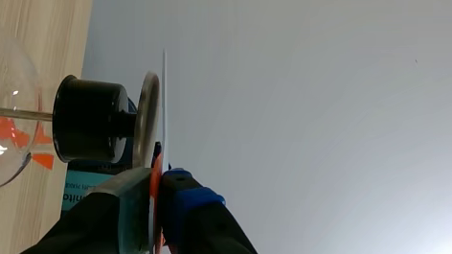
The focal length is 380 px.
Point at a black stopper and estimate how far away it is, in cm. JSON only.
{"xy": [93, 122], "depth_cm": 16.0}
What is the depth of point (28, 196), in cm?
43.9
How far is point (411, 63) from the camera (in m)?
0.921
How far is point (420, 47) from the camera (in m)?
0.900
